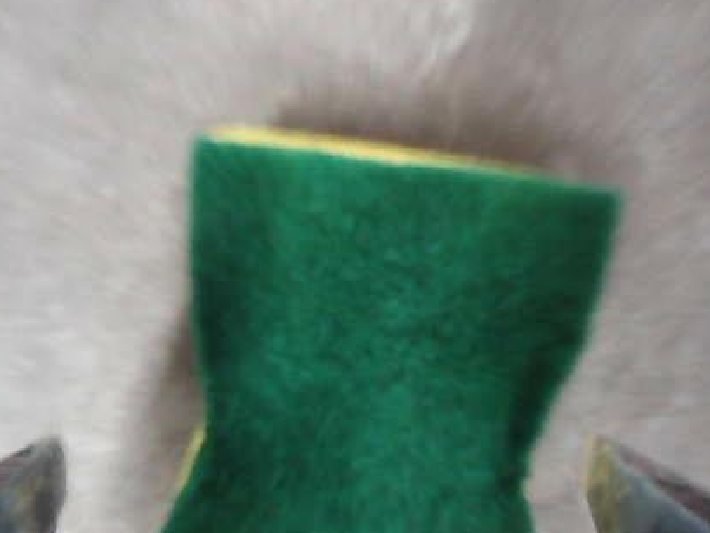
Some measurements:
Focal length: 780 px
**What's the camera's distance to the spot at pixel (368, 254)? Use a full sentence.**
From the viewpoint of this photo, the spot at pixel (368, 254) is 12.0 cm away.

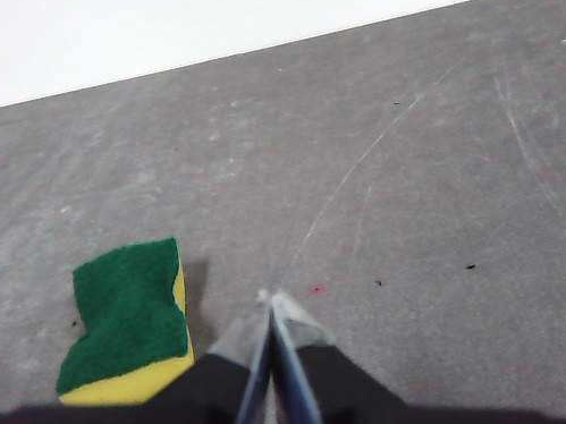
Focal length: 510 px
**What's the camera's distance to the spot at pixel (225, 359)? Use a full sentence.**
From the viewpoint of this photo, the spot at pixel (225, 359) is 9.4 cm away.

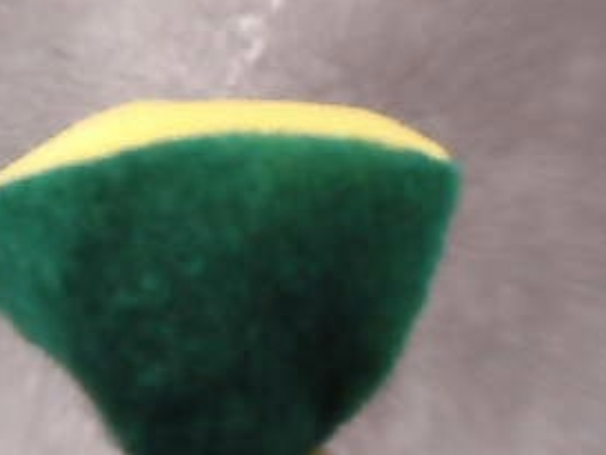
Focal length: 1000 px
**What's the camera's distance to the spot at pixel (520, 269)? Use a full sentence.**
From the viewpoint of this photo, the spot at pixel (520, 269) is 21.8 cm away.

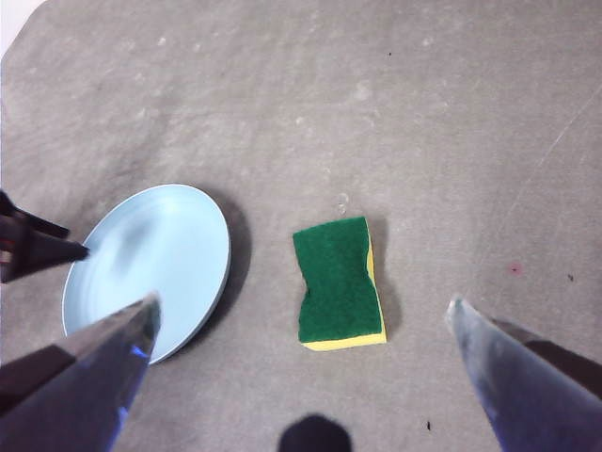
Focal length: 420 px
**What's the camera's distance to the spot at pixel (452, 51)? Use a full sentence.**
From the viewpoint of this photo, the spot at pixel (452, 51) is 43.3 cm away.

